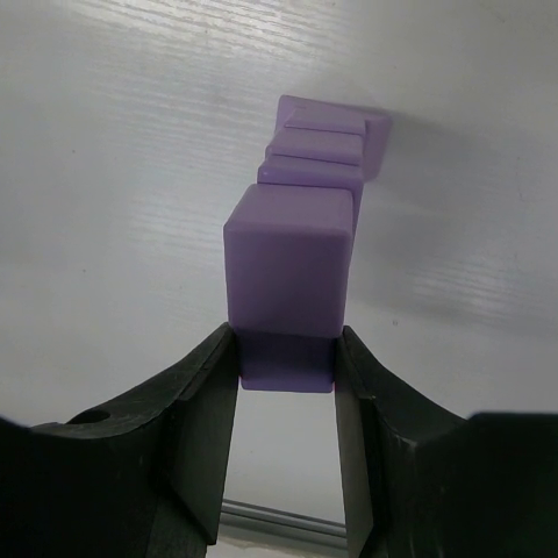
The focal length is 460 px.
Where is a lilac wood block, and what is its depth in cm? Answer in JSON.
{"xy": [295, 142], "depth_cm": 14.7}
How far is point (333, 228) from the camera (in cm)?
11.2
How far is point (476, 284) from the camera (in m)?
0.247
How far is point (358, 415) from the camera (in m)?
0.078
